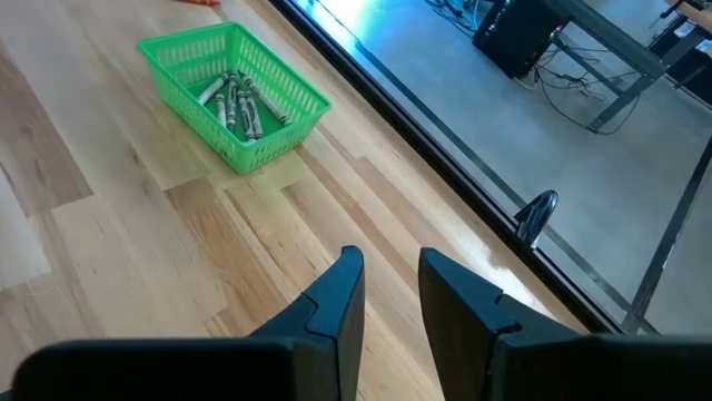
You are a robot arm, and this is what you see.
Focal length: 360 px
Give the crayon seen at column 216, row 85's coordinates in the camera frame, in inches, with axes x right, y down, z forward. (-6.2, -4.9, 15.3)
